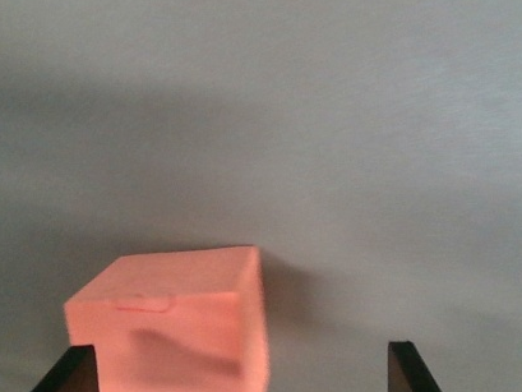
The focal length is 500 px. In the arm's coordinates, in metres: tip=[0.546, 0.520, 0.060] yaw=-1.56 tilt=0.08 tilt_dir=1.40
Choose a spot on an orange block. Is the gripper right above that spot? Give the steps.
Orange block: at (171, 355)
Spot straight below the gripper: (243, 351)
Offset right in the image ≈ -0.023 m
Offset up in the image ≈ 0.000 m
Image right, in the arm's axes = (cos(yaw), sin(yaw)) = (cos(-1.56), sin(-1.56)) = (0.011, -1.000)
Image up, in the arm's axes = (-sin(yaw), cos(yaw)) = (1.000, 0.011)
Move = offset right × image right + offset up × image up = -0.023 × (0.011, -1.000) + 0.000 × (1.000, 0.011) = (0.000, 0.023) m
Goal = tip + move = (0.546, 0.520) + (0.000, 0.023) = (0.546, 0.543) m
Distance to move = √(0.000² + 0.023²) = 0.023 m
Lined up (within 0.02 m)? 0.023 ≥ 0.02, so no
